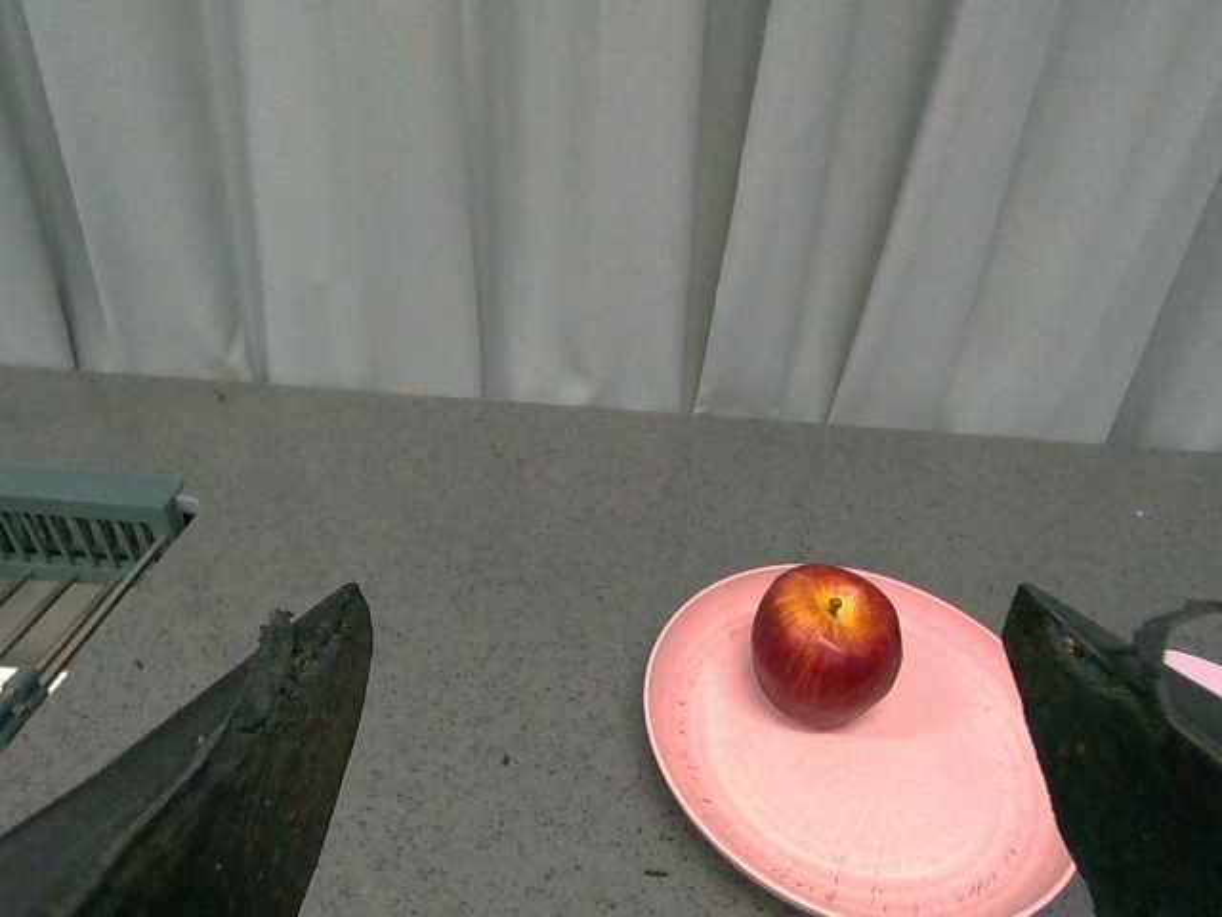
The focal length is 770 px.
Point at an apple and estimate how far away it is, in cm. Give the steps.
Location: (825, 629)
Endpoints: (827, 566), (827, 728)
Apparent size = 728 - 566 = 162 px
Real size ≈ 8.4 cm
Depth = focal length * real size / apparent size = 770 * 8.4 / 162 = 39.9 cm
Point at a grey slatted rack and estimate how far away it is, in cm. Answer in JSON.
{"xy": [83, 533], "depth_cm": 56.9}
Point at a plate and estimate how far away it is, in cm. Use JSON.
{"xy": [913, 810], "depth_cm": 37.6}
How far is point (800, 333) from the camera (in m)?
0.67
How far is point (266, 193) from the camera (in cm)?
62.4
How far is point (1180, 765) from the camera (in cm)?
7.1
